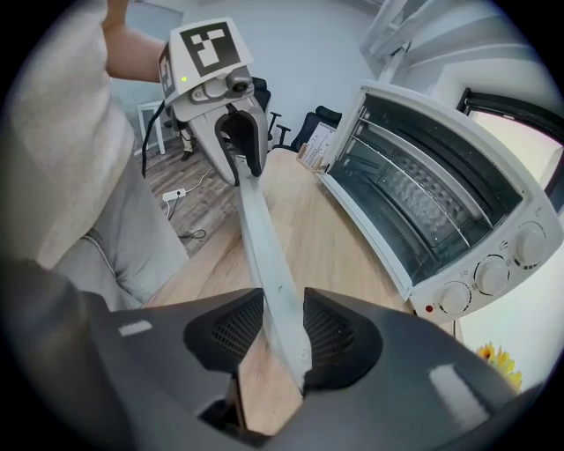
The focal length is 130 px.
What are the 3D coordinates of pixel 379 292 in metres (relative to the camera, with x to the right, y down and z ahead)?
(0.156, 0.113, 0.177)

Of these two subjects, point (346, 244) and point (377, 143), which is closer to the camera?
point (346, 244)

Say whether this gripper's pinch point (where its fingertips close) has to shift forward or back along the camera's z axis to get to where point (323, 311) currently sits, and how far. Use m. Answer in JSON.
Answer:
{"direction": "back", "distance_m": 0.034}

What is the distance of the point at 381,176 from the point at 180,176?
71.67 inches

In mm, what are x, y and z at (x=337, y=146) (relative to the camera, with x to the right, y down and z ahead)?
(129, -187, 282)

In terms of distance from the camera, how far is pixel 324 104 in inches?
53.92

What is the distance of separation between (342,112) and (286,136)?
0.855 meters

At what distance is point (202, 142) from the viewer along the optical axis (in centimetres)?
12.1

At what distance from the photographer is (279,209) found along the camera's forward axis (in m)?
0.238

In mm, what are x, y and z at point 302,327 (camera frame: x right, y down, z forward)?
(16, 88, 96)

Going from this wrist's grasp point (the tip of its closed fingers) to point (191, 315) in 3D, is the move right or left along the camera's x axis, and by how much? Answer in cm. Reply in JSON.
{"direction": "left", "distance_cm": 3.4}

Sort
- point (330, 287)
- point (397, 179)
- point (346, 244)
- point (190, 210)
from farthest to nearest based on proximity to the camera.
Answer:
point (190, 210) > point (397, 179) > point (346, 244) > point (330, 287)

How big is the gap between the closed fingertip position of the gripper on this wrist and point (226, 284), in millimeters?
66

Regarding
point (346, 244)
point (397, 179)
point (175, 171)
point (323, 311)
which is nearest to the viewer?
point (323, 311)

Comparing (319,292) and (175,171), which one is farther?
(175,171)

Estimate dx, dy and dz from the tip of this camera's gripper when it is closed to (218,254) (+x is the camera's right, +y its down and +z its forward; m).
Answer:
(-0.075, -0.016, 0.047)

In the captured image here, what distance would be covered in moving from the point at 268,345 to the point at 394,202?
0.506 metres

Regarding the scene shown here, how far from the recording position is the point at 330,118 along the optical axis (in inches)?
53.03

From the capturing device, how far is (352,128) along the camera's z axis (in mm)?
244

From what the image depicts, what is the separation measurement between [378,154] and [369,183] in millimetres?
240

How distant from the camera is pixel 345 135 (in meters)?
0.258

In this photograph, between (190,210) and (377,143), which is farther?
(190,210)

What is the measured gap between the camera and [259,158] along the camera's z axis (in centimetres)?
17.9

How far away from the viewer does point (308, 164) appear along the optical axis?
15.82 inches

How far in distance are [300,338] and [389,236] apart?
0.885ft

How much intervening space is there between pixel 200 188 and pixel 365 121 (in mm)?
1469

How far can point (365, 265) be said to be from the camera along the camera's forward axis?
206 mm
